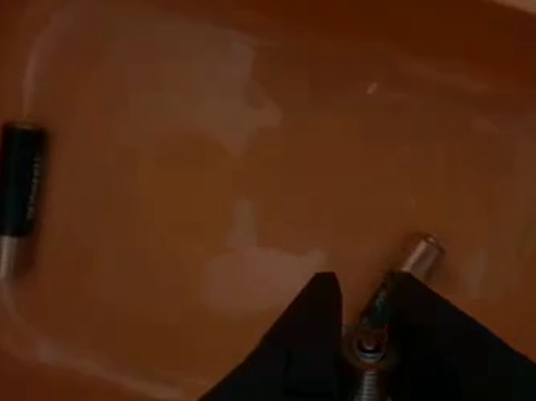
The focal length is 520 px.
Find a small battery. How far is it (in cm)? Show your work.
Location: (24, 138)
Edges: (9, 277), (25, 124)
Size in the image = √((25 - 9)² + (277 - 124)²) = 154 px
Real size ≈ 4.4 cm
Distance from the camera = focal length × real size / size in the image = 520 × 4.4 / 154 = 14.9 cm
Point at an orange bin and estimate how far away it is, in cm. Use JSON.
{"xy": [305, 98], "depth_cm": 14.2}
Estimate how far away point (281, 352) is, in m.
0.07
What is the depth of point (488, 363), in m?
0.07
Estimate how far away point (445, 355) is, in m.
0.07
